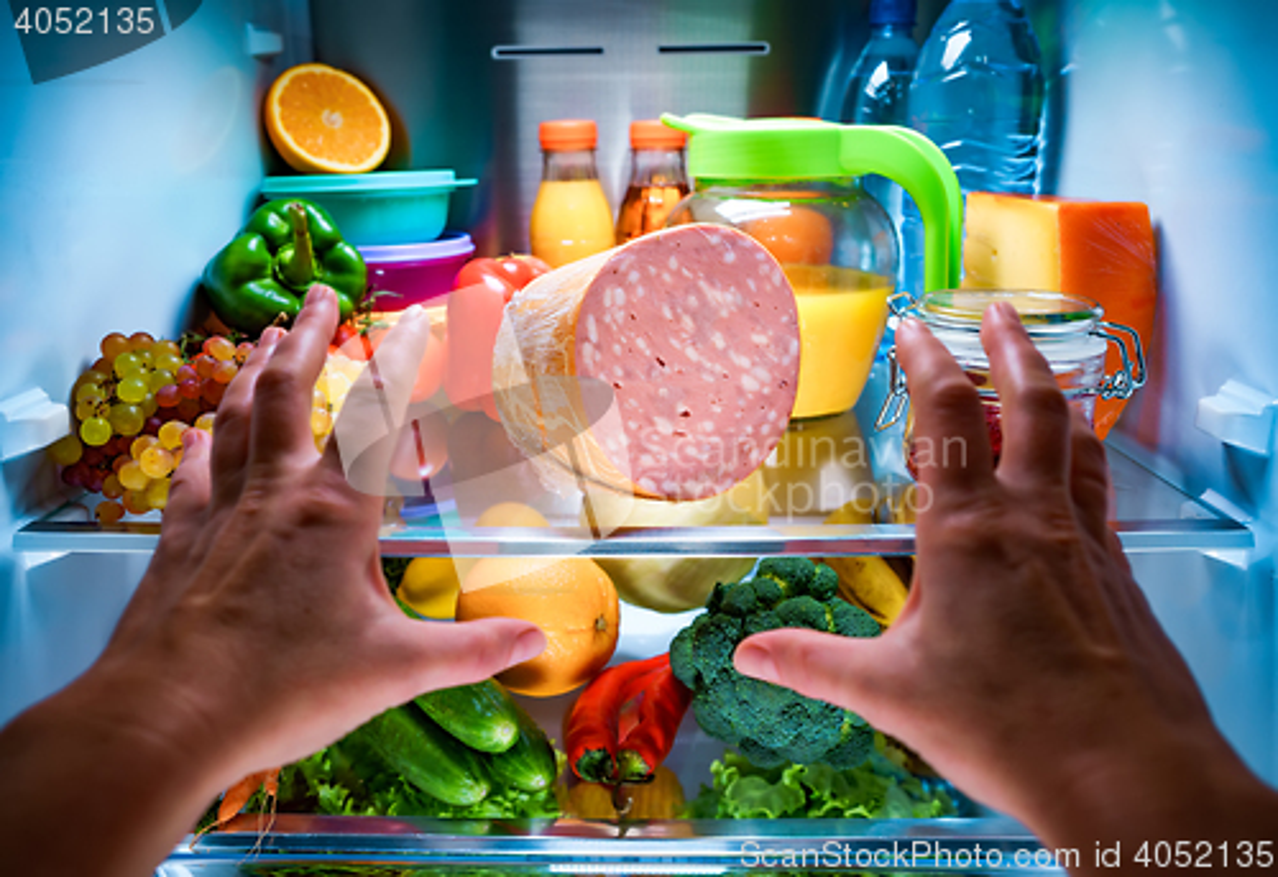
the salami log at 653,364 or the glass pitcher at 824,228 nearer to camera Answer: the salami log
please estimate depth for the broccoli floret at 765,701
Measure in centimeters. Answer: 62.7 centimeters
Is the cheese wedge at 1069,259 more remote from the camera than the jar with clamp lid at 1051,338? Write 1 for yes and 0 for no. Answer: 1
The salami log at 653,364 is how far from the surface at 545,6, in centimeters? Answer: 44.9 centimeters
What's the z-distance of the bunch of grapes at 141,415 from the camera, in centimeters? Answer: 60.9 centimeters
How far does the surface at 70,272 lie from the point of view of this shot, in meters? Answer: 0.621 meters
